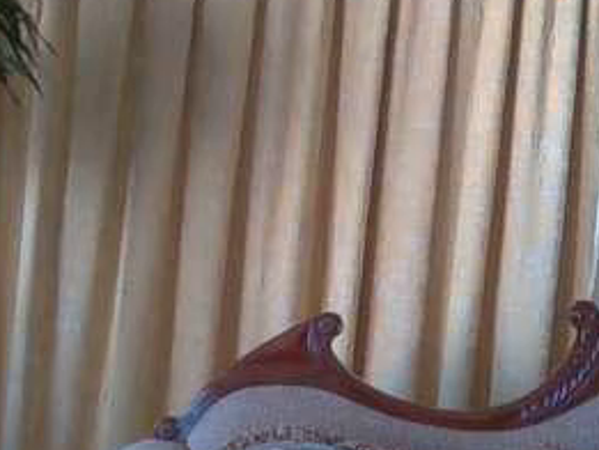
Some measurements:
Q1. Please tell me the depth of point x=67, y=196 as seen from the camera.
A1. roughly 254.2 centimetres

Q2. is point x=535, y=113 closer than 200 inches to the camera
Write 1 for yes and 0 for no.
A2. 1

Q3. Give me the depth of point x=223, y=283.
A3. roughly 251.5 centimetres

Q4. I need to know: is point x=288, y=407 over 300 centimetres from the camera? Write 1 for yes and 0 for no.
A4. 0

